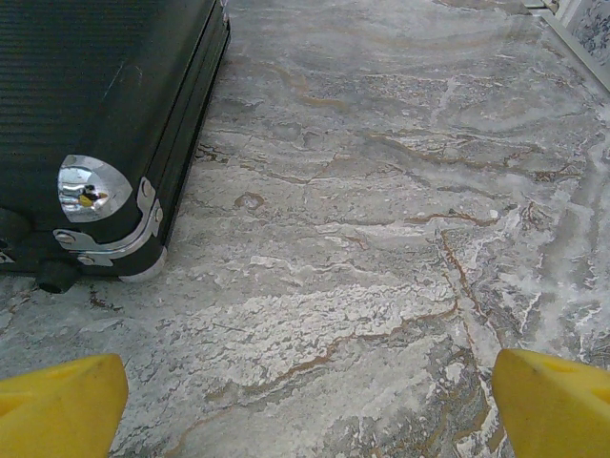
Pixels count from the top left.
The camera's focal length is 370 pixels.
If you measured straight from the spot at 358,209 to the spot at 306,133 with a ruler, what would you get (inches)? -> Roughly 2.5 inches
I'd like to know which is nearer the camera: the spot at 196,193 or the black case seen at 95,124. -> The black case seen at 95,124
From the camera's point of view, which is nearer: the spot at 306,133 or the spot at 498,31? -> The spot at 306,133
i need the depth for the spot at 439,439
Measure in inches. -> Roughly 5.1 inches
